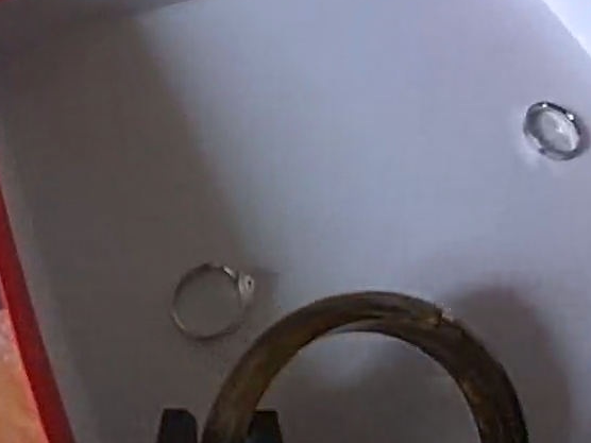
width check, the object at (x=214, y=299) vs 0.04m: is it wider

No

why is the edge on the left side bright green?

it isn't green, it's red

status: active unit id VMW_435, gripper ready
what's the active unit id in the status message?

it's VMW_435

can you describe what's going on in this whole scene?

a few ring-shaped things are lying on a pale surface that looks like the inside of a shallow box with a red edge on the left. two are small silver rings, and a bigger brownish-gold bangle-like hoop sits at the bottom, partly cut off. dark gripper tips show at the bottom edge.

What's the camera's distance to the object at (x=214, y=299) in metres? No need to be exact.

Approximately 0.16m

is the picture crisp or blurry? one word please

blurry

